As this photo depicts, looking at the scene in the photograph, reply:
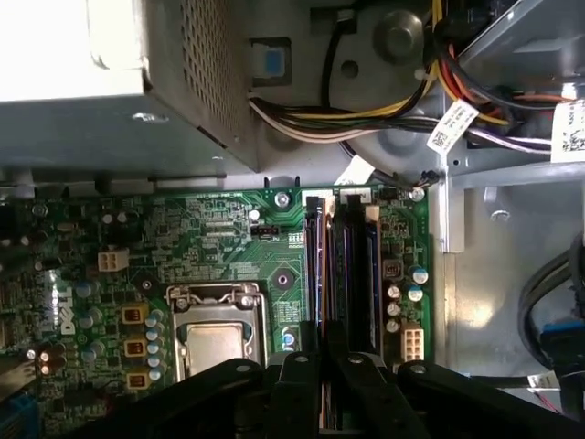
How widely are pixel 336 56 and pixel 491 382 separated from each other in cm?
19.6

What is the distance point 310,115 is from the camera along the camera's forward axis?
0.188 metres

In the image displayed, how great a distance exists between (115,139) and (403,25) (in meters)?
0.178

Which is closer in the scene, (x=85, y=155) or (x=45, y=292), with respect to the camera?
(x=85, y=155)

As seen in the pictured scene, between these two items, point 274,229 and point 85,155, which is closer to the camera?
point 85,155

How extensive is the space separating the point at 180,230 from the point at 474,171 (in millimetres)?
164

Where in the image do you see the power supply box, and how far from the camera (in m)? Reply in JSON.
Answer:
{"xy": [119, 81], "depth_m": 0.052}

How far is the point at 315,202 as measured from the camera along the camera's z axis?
17.7cm

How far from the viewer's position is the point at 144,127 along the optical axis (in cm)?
7.3

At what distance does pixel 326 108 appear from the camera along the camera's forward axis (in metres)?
0.191

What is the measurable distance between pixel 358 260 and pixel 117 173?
0.123 meters

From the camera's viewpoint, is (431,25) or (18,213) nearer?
(431,25)

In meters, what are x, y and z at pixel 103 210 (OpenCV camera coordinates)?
(-0.103, -0.007, 0.196)

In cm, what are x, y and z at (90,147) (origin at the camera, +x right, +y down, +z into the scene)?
(-5.4, -2.0, 9.4)

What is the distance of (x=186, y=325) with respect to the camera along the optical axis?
195mm

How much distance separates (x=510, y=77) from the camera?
16.9 centimetres

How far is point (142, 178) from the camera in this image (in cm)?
19.9

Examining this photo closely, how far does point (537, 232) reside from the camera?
0.213m
